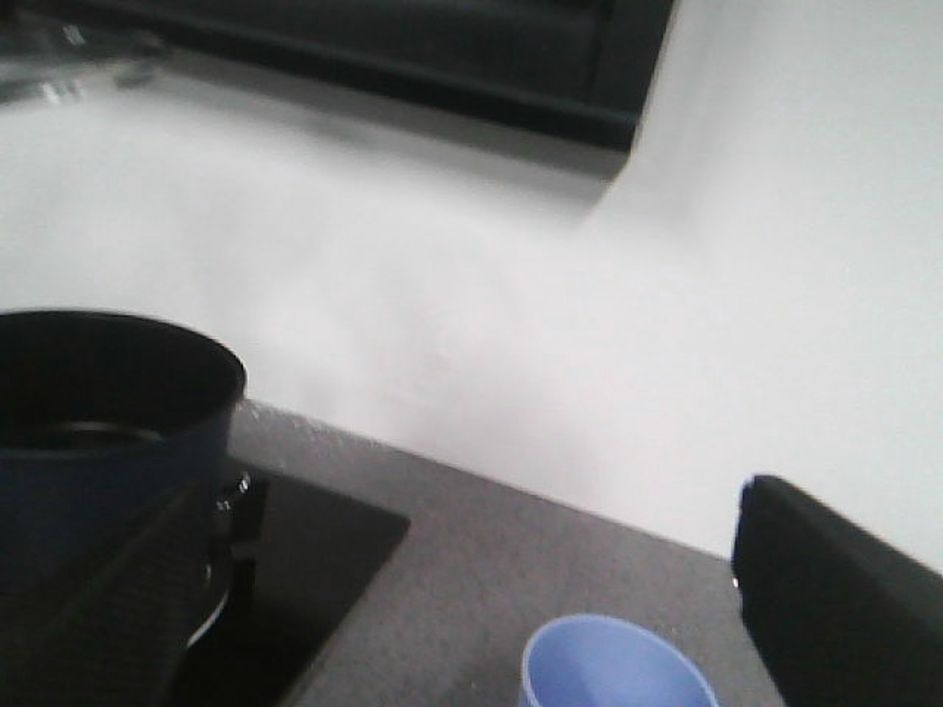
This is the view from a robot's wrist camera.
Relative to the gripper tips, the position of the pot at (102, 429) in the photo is higher.
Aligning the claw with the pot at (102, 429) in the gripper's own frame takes 0.233 meters to the left and 0.144 meters down.
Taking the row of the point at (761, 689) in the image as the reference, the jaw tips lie above it.
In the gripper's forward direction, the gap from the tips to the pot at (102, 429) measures 0.315 meters.
